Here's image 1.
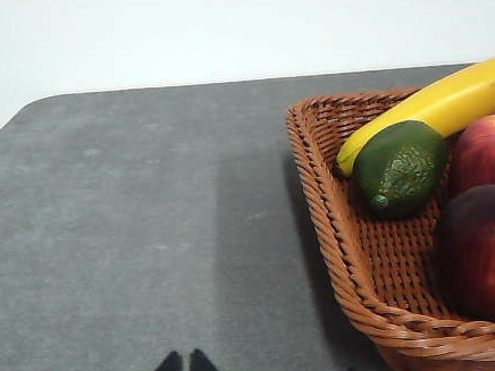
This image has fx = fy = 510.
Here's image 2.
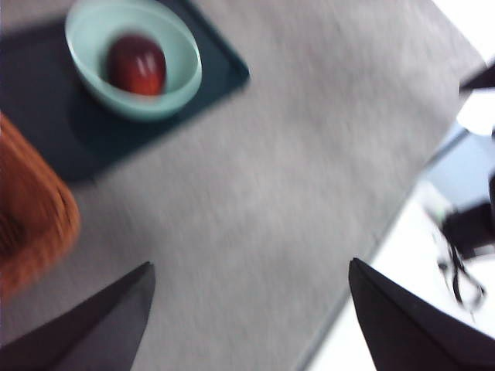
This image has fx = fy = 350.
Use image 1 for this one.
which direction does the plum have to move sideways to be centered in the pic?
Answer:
Left.
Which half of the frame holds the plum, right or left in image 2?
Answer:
Left.
